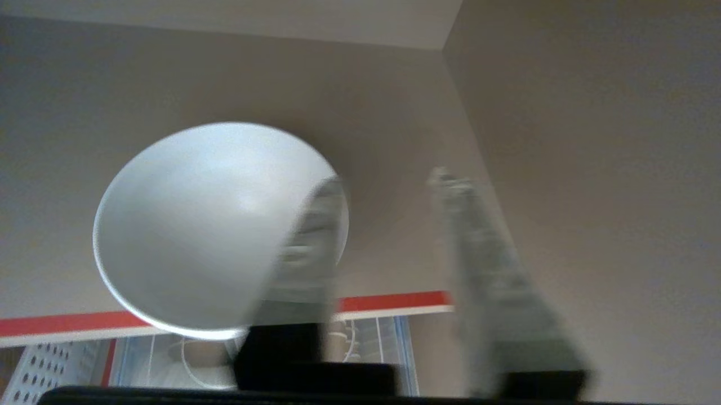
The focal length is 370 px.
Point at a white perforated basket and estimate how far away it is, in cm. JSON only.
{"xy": [56, 364], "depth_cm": 42.2}
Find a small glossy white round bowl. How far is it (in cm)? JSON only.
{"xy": [204, 201], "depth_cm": 21.6}
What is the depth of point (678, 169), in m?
0.145
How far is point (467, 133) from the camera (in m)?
0.317
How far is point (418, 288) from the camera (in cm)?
23.8
